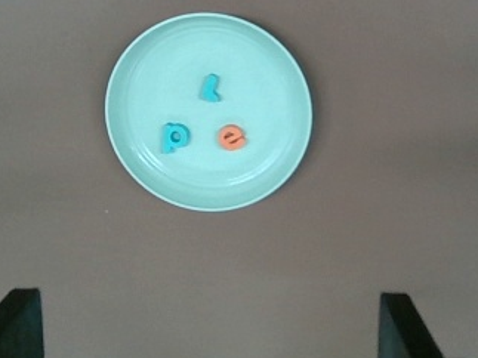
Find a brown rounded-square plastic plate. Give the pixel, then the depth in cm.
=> not in the image
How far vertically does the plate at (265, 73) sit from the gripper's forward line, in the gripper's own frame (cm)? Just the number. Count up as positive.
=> +3.7
